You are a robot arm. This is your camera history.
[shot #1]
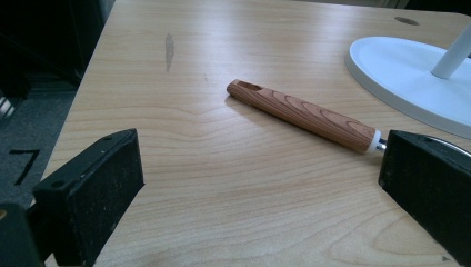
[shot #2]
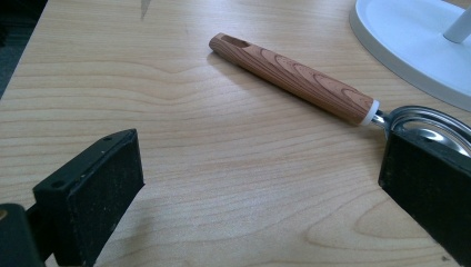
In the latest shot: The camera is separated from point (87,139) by 12.3 centimetres.
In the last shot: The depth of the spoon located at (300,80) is 15.6 centimetres.
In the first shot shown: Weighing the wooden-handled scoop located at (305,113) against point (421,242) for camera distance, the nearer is point (421,242).
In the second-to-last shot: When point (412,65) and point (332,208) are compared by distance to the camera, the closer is point (332,208).
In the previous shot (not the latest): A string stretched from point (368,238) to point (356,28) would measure 38.5 centimetres.
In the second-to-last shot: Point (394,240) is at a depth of 13.2 centimetres.
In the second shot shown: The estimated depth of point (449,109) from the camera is 19.1 centimetres.
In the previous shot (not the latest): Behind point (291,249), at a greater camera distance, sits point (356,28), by 28.4 centimetres.
